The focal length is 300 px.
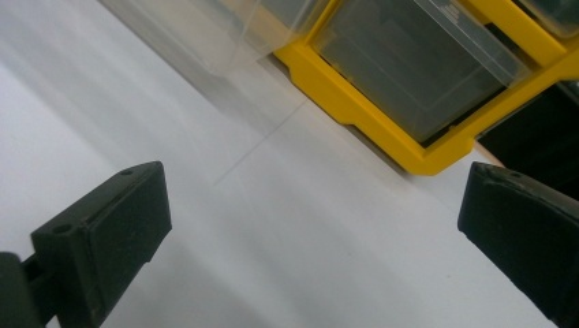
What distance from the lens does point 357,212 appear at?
0.18 m

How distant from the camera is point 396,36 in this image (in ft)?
0.63

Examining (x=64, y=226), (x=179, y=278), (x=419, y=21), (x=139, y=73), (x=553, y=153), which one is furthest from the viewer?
(x=553, y=153)

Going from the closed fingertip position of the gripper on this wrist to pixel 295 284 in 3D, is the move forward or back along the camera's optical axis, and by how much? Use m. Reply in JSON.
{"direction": "forward", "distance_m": 0.025}

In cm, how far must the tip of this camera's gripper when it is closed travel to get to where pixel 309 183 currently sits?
6.6

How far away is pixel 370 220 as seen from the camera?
18.7 cm

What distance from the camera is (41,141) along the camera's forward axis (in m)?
0.12

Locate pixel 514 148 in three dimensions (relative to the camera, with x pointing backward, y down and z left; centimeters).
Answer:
(-131.8, -6.9, -100.8)

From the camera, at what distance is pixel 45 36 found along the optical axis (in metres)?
0.14

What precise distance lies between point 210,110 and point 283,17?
0.214ft

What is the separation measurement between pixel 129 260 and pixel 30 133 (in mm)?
86

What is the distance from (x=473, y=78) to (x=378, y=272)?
0.433 feet

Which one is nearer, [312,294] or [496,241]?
[496,241]

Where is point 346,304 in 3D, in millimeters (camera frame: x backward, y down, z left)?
(-145, 69, -28)

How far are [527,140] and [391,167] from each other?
1423 mm

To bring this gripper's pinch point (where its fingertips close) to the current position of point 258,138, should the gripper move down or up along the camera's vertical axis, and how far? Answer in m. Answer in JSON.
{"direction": "up", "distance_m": 0.022}

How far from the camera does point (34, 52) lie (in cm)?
13.4

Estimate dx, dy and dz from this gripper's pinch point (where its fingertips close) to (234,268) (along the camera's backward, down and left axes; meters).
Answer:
(-0.014, 0.038, 0.032)

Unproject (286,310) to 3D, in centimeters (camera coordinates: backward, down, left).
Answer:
(-12.8, 6.3, 0.1)

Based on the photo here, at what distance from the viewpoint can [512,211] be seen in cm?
7.2

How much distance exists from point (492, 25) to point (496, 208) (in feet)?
0.45

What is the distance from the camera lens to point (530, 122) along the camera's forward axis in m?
1.24

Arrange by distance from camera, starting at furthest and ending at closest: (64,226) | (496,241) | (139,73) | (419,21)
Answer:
(419,21) → (139,73) → (496,241) → (64,226)

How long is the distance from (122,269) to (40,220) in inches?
2.37

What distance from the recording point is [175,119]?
6.06 inches

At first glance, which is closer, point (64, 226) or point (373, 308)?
point (64, 226)
